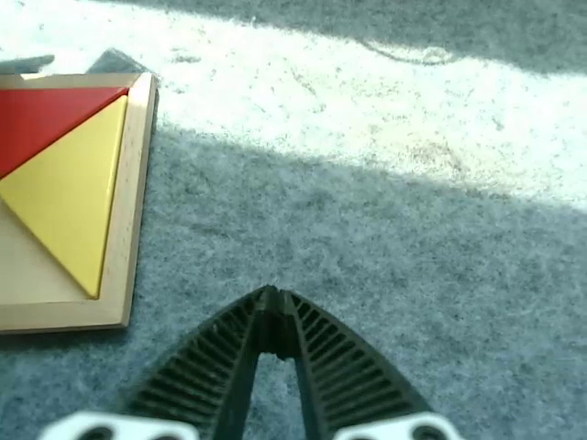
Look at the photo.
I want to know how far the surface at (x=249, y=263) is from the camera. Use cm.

17 cm.

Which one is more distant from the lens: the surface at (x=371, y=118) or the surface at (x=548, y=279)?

The surface at (x=371, y=118).

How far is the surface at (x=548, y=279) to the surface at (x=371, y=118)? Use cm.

11 cm.

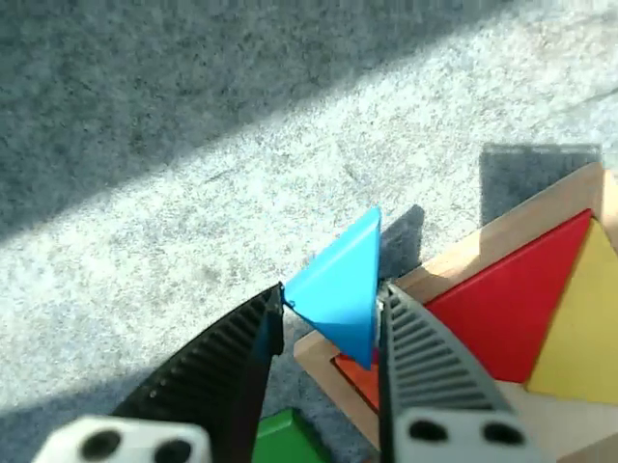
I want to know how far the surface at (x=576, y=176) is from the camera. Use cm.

14 cm.

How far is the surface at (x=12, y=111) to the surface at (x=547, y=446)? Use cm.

23 cm.

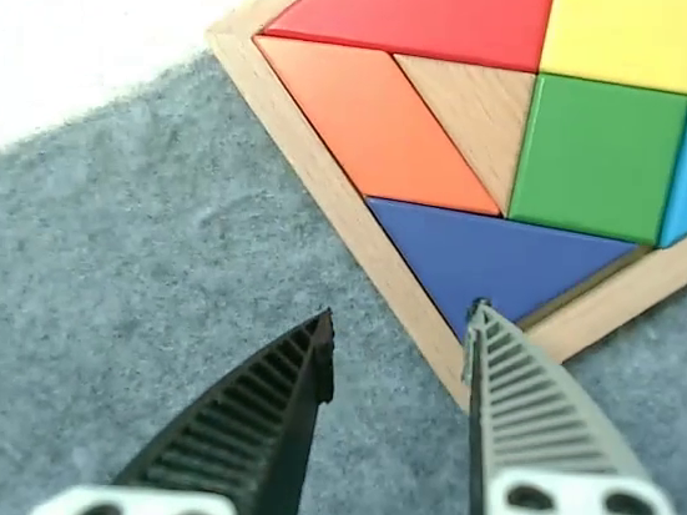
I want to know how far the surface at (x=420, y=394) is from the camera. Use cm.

15 cm.

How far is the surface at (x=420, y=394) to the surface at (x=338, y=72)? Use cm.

9 cm.

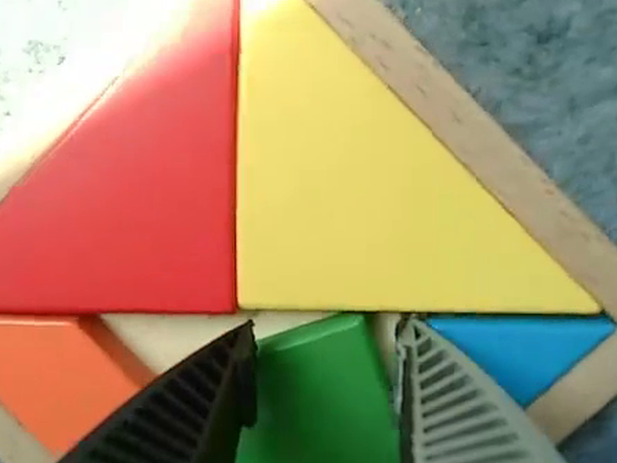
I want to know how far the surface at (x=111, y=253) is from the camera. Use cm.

12 cm.

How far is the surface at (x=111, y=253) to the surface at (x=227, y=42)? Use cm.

5 cm.

